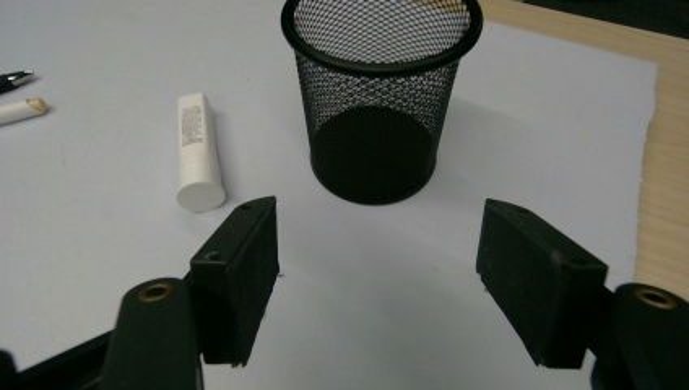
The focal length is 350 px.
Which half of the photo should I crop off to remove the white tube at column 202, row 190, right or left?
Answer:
Left
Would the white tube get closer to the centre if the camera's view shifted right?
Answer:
No
